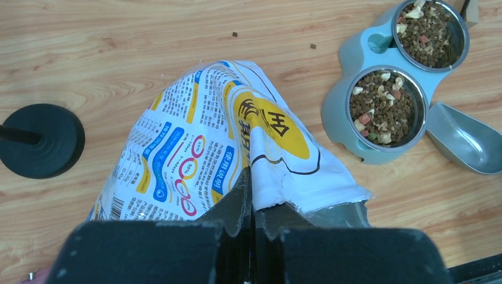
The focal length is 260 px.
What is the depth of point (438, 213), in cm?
42.3
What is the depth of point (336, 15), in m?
0.453
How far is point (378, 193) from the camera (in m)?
0.416
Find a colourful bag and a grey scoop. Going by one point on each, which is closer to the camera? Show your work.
Colourful bag: pixel (189, 142), depth ~ 18.2 cm
Grey scoop: pixel (467, 142), depth ~ 44.1 cm
Compare the depths: 18.2 < 44.1
Answer: colourful bag
